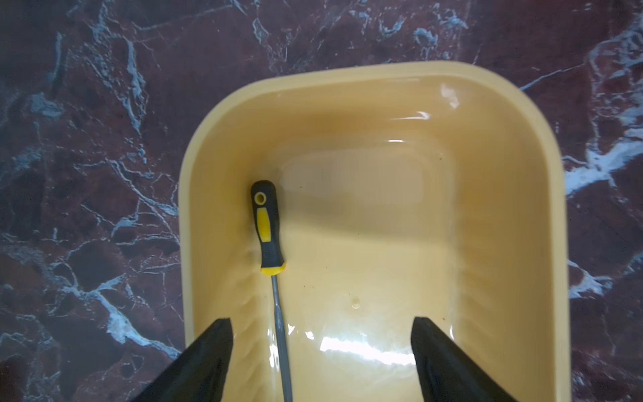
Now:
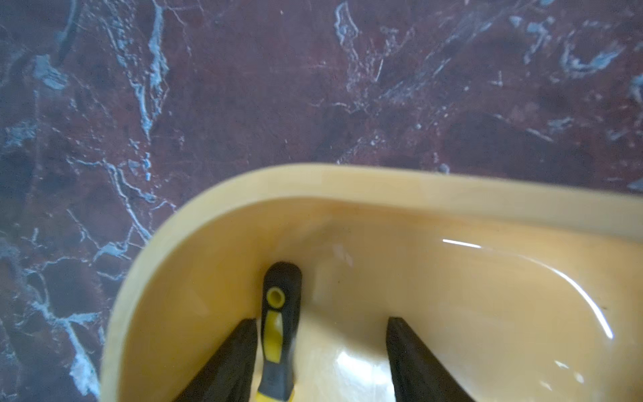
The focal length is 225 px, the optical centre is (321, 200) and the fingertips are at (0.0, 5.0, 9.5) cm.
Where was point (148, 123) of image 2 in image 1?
[137, 123]
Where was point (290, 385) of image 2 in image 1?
[282, 259]
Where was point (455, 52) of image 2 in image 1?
[325, 35]
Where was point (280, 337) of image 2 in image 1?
[268, 224]
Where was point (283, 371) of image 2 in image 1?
[275, 246]
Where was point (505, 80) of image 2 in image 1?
[355, 45]
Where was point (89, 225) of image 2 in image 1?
[102, 211]
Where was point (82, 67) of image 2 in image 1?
[74, 95]
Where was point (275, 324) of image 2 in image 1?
[263, 216]
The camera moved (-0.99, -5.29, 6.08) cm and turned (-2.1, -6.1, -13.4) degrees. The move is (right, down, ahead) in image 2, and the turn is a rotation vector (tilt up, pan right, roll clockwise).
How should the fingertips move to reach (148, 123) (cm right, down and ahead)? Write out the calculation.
In image 1: (137, 123)
Lens distortion: small
Without the rotation = (137, 123) rotated by (2.1, 6.1, 13.4) degrees = (193, 84)
Shift in x = 193 - 148 = 45 px
Pixels from centre = 193 - 321 = -128 px
Depth = (focal length × move right - pixels from centre × move ahead) / shift = (225 × (-0.99) - (-128) × 6.08) / 45 = (-222.75 - (-778.24)) / 45 = 555.49 / 45 = 12.3 cm
Right of the camera ≈ -9.5 cm
Down from the camera ≈ -3.9 cm
Offset = (right, down, depth) - fingertips = (-9.5, -3.9, 12.3) - (0.0, 5.0, 9.5) = (-9.5, -8.9, 2.8) cm
Would the fingertips close on that exact spot? no
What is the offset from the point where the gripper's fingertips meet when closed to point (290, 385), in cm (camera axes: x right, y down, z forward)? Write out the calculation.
In image 1: (282, 259)
Lens distortion: small
Without the rotation = (282, 259) rotated by (2.1, 6.1, 13.4) degrees = (295, 242)
Shift in y = 242 - 385 = -143 px
Pixels from centre = 242 - 200 = 42 px
Depth = (focal length × move down - pixels from centre × move ahead) / shift = (225 × (-5.29) - 42 × 6.08) / (-143) = (-1190.25 - 255.36) / (-143) = -1445.61 / (-143) = 10.1 cm
Right of the camera ≈ -1.4 cm
Down from the camera ≈ 7.8 cm
Offset = (right, down, depth) - fingertips = (-1.4, 7.8, 10.1) - (0.0, 5.0, 9.5) = (-1.4, 2.8, 0.6) cm
Would the fingertips close on that exact spot? no
